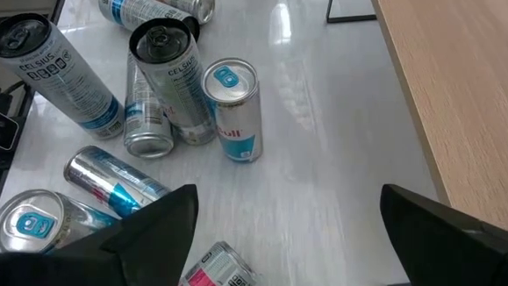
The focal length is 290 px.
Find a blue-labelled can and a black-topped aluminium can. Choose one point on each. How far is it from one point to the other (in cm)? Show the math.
Blue-labelled can: at (125, 189), depth ≈ 30.0 cm
Black-topped aluminium can: at (35, 52), depth ≈ 24.8 cm
Gap in the image plane ≈ 13.9 cm
Depth gap = 30.0 - 24.8 = 5.2 cm
Straight-line distance = sqrt(gap in the image plane^2 + depth gap^2) = sqrt(13.9^2 + 5.2^2) = 14.8 cm
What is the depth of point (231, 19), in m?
0.478
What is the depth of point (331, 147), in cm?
37.3
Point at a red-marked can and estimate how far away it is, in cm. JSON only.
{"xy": [217, 282], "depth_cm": 25.1}
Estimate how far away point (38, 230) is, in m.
0.203
